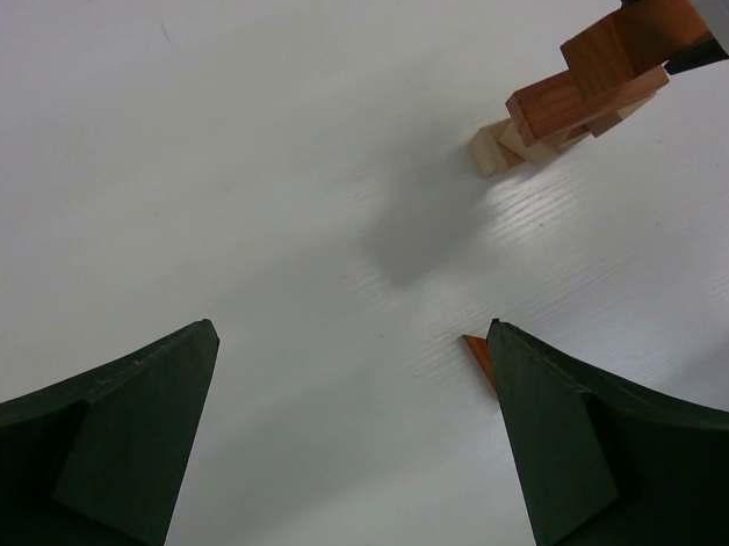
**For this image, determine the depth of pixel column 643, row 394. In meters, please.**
0.082 m

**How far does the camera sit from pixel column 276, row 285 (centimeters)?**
31.6 cm

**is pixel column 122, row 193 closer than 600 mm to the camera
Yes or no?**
Yes

